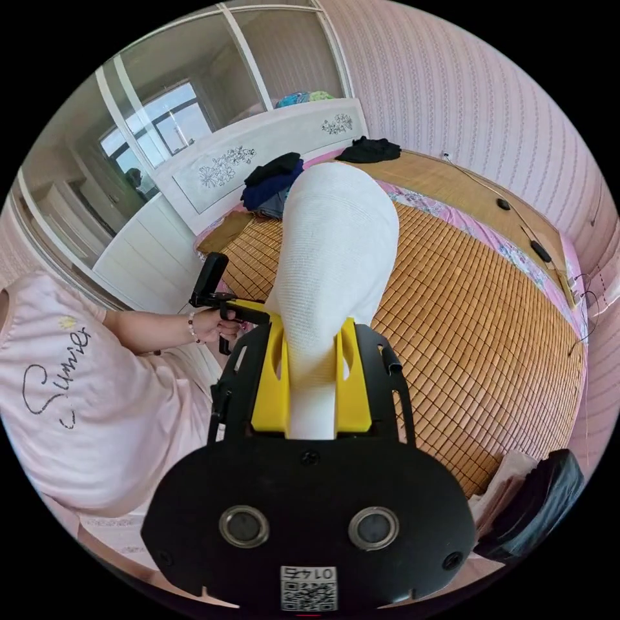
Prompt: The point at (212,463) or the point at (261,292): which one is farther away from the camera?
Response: point at (261,292)

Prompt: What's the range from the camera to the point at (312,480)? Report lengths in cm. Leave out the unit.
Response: 3.9

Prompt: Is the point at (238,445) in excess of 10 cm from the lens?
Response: no

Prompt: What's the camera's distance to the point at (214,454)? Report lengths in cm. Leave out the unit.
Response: 4.3

